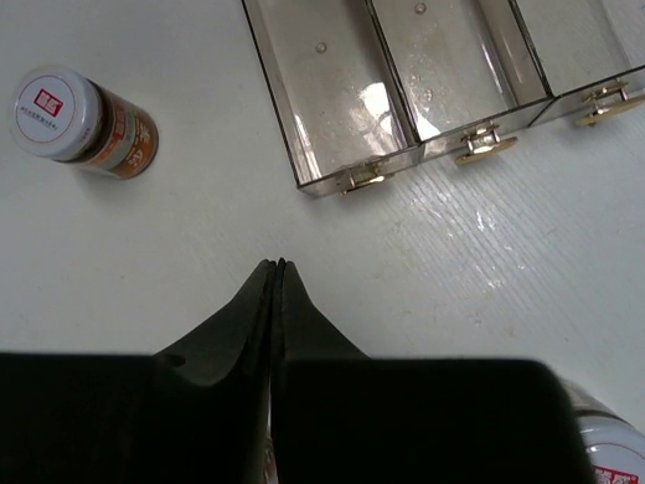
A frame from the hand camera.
1. Compute the depth of the white red-labelled lid seen at (53, 118) in camera coordinates. [centimetres]
Estimated at 30.9 cm.
2. What's the white red-labelled lid seen at (53, 118)'s width? [centimetres]
That'd be about 5.8 cm.
